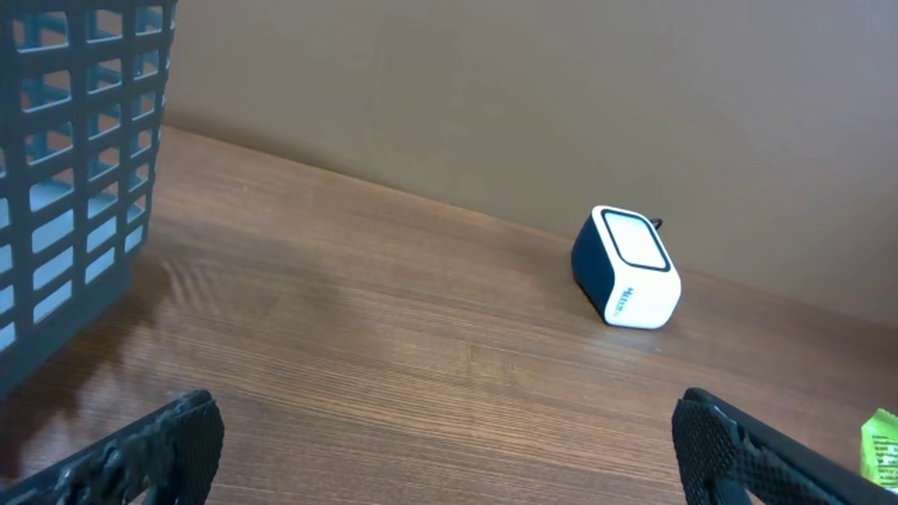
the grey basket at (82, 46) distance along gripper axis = 13.6 centimetres
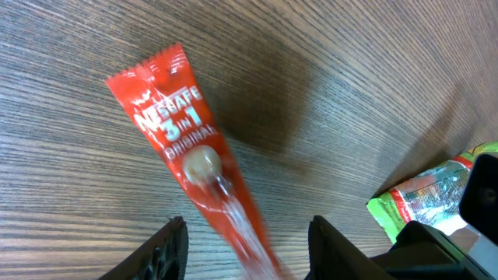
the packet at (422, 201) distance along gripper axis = 13.0 centimetres
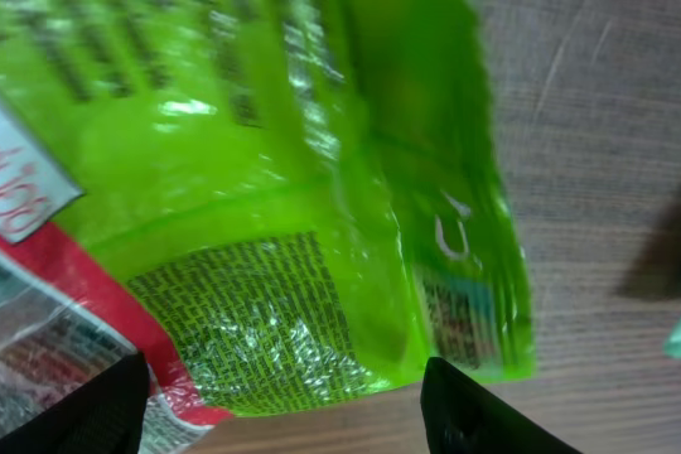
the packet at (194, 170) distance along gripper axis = 0.6 centimetres
